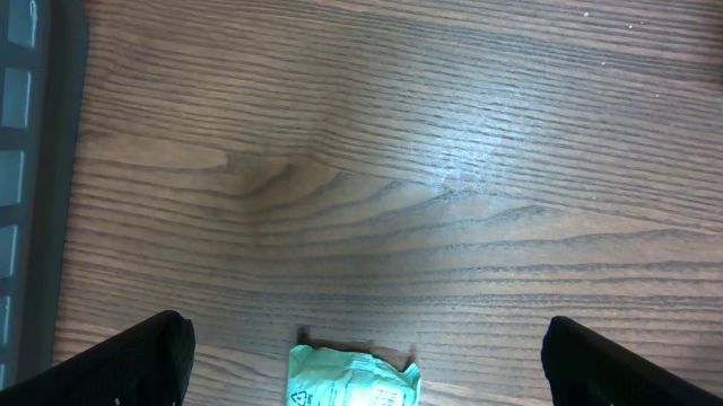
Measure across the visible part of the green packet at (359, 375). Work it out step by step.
Actual size ≈ 7.6 cm
Edge pixels: (288, 375), (419, 375)
Size in pixels = 419 − 288 = 131 px
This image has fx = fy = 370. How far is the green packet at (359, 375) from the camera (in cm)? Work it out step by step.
Distance from the camera = focal length × actual size / size in pixels = 370 × 7.6 / 131 = 21.5 cm
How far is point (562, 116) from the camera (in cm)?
20.6
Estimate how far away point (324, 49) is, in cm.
20.6
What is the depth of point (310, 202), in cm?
21.7
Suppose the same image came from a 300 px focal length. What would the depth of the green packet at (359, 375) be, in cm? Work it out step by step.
Distance from the camera = focal length × actual size / size in pixels = 300 × 7.6 / 131 = 17.4 cm
